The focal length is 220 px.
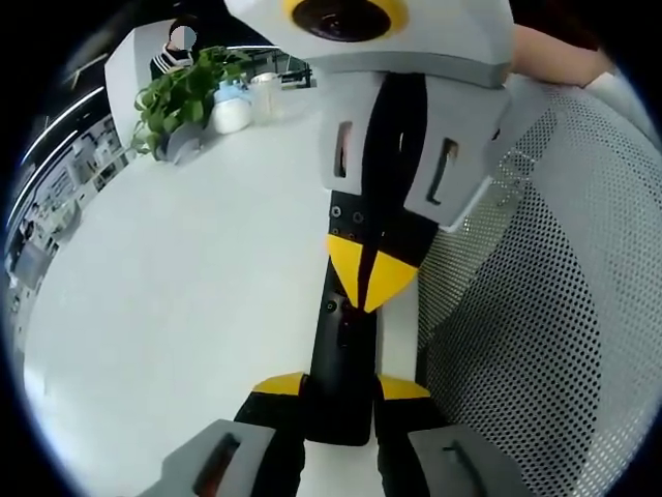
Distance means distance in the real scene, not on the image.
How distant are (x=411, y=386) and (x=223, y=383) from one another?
0.404ft

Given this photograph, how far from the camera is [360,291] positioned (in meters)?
0.140

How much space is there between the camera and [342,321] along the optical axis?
0.468 ft

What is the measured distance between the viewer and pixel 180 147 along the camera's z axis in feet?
1.261

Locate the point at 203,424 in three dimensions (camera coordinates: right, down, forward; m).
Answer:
(-0.097, 0.115, 0.098)

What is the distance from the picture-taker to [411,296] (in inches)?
6.37

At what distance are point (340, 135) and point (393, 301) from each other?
11.9 centimetres

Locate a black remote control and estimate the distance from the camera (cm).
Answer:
(341, 362), 11.3 cm

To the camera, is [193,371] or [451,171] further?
[193,371]

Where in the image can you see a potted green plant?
[181, 98]

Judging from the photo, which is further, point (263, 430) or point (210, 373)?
point (210, 373)

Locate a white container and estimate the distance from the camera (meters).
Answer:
[232,109], 0.447 meters

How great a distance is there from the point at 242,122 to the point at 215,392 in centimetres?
64.6

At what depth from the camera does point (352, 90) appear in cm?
7.6

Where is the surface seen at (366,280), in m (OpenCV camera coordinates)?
(0.016, 0.012, 0.134)

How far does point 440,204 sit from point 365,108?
5.3cm

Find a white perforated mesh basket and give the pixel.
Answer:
[538,331]

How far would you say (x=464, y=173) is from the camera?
69 millimetres

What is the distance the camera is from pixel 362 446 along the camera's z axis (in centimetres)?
8.6

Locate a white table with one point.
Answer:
[176,311]

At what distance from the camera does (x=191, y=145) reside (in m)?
0.408

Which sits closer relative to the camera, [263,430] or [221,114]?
[263,430]
